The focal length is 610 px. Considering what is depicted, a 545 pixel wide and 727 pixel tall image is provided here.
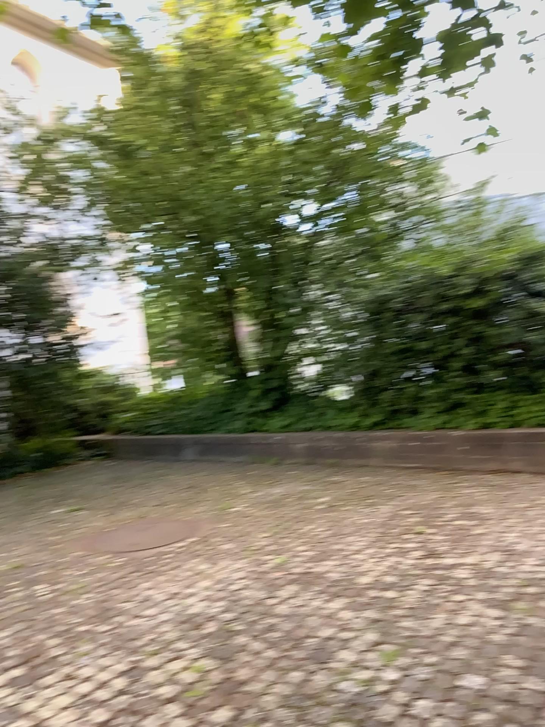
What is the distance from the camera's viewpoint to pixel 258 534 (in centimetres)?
421

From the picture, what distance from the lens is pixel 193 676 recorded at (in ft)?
8.02

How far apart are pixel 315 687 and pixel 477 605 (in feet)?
3.18

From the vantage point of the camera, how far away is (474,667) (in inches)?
91.4

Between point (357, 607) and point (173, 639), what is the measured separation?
880 mm

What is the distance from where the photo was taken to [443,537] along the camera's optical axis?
3.80m

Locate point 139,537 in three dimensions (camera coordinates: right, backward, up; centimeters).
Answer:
(-96, -439, -131)

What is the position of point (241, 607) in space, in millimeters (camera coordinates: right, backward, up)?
(-150, -3035, -1262)

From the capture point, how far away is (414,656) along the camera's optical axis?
2.44 meters

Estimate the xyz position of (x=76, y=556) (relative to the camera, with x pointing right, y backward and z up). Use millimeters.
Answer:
(-1304, -4059, -1346)

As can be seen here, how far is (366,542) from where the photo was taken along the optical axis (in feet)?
12.6

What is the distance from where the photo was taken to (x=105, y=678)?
2.48m

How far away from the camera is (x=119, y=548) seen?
13.6ft

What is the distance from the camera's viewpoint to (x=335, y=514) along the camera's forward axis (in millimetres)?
4523
